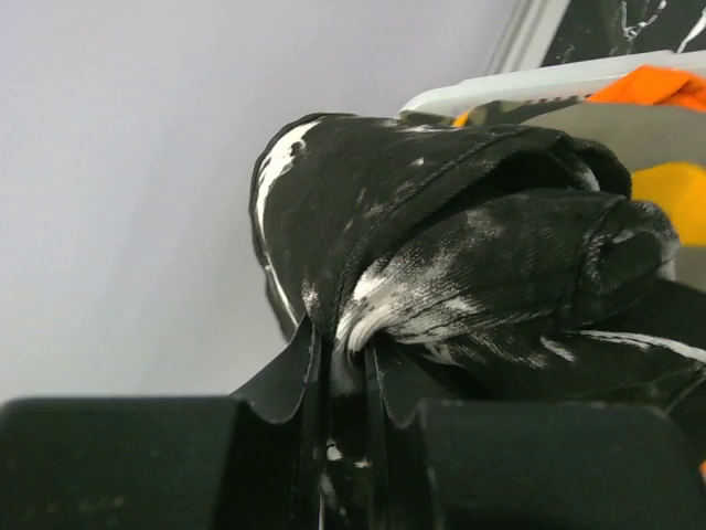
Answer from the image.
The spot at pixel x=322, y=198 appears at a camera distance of 13.1 cm.
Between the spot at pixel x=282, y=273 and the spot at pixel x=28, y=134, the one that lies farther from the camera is the spot at pixel x=28, y=134.
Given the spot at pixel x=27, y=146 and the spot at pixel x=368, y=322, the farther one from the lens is the spot at pixel x=27, y=146.
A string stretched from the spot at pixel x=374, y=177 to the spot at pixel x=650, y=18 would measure 40.7 cm.
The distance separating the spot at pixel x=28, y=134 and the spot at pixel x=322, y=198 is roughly 22.9 cm.
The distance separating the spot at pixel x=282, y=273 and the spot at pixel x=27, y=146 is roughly 22.5 cm.
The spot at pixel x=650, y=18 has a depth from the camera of 37.4 cm.
